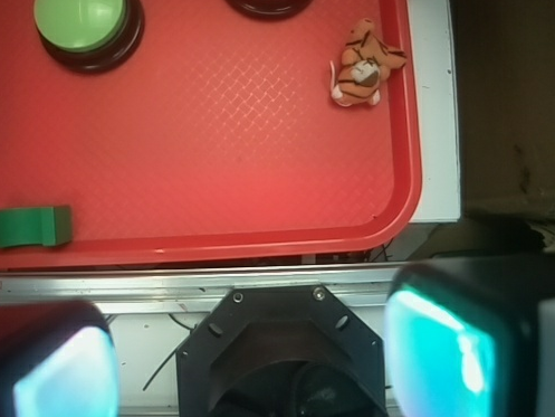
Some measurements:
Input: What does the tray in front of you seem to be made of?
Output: It seems to be made of plastic.
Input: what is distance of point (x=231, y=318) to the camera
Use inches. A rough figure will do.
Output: Maybe 10 inches.
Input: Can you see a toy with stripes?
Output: Yes, there is a small striped toy near the right edge of the tray.
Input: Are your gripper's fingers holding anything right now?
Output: No, there is nothing between the gripper's fingers.
